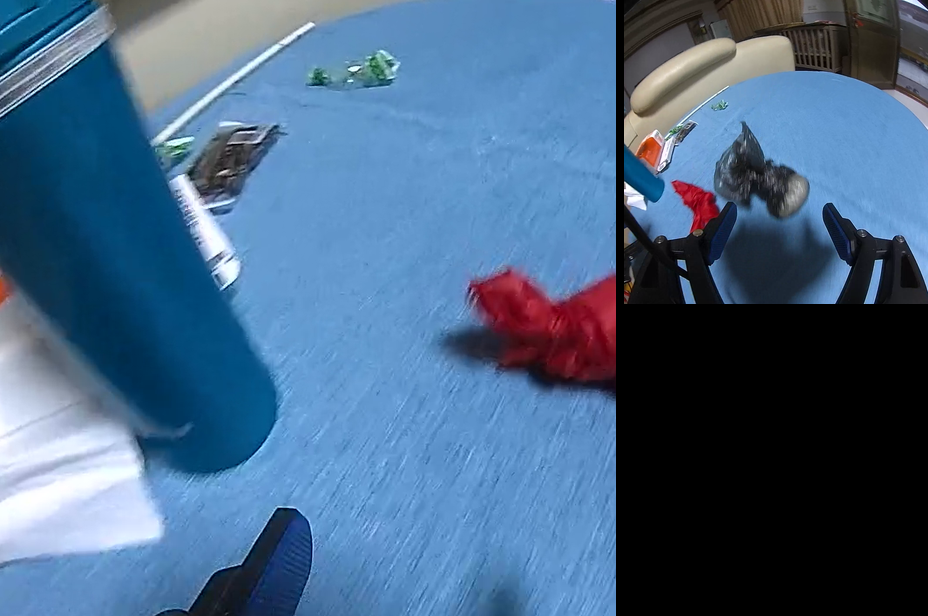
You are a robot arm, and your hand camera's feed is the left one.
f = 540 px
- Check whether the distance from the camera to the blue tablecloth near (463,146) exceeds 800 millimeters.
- Nope.
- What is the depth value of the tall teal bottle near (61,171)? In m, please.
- Seen from the camera, the tall teal bottle near (61,171) lies at a depth of 0.125 meters.
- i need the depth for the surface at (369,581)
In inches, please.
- From the lens, the surface at (369,581) is about 7.4 inches away.
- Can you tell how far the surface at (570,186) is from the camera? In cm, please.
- The surface at (570,186) is at a depth of 30.4 centimeters.
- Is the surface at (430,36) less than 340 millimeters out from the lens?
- Nope.
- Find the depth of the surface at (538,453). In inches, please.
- The surface at (538,453) lies at roughly 7.9 inches from the camera.
